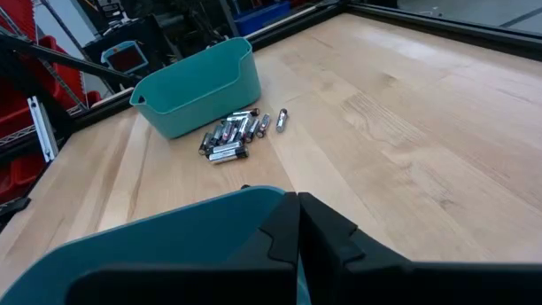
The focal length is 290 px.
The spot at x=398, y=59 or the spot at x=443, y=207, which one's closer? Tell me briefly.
the spot at x=443, y=207
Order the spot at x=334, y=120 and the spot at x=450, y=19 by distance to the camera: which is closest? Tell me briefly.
The spot at x=334, y=120 is the nearer one.
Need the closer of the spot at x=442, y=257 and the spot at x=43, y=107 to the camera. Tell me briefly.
Going with the spot at x=442, y=257.
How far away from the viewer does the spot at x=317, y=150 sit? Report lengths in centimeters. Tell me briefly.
The camera is 32.0 centimetres from the spot at x=317, y=150.
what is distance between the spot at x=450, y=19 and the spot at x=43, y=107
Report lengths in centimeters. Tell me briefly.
79.7 centimetres or so.
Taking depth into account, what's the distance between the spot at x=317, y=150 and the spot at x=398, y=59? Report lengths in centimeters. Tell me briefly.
Straight line: 21.3 centimetres.
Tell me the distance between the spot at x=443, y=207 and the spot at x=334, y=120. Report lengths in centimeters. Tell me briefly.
Close to 16.8 centimetres.
